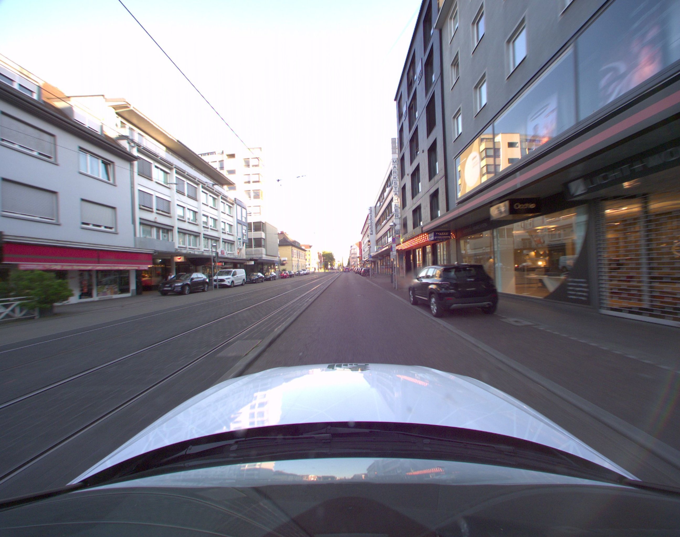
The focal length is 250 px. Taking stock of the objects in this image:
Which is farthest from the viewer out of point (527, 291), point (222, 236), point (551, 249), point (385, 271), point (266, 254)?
point (266, 254)

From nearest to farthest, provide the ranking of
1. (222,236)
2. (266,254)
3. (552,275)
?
(552,275) → (222,236) → (266,254)

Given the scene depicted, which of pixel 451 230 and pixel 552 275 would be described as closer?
pixel 552 275

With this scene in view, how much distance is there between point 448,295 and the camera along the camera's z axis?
708 centimetres

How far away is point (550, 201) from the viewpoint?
8063 millimetres

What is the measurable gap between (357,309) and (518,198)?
6.26 metres

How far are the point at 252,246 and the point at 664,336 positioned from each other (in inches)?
2208

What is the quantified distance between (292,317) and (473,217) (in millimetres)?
8969

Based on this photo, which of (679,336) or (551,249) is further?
(551,249)

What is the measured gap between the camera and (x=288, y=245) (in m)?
75.3

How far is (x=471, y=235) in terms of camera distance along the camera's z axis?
15093 millimetres

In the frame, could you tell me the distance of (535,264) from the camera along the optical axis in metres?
15.1

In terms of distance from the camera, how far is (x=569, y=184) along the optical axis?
6.50 meters

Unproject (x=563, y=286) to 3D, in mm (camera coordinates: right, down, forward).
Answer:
(6633, 573, 7697)

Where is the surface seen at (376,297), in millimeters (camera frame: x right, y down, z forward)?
(1611, 1519, 12786)

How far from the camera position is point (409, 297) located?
1217 centimetres

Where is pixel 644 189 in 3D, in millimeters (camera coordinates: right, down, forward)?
(7140, -1828, 6064)

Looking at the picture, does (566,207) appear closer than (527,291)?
Yes

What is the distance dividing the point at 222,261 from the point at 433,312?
3119cm

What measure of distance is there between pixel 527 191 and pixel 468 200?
2.64m

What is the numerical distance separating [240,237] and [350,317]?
34.6 metres

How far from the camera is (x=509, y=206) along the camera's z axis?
7.92 m

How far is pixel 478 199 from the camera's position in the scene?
9135 millimetres
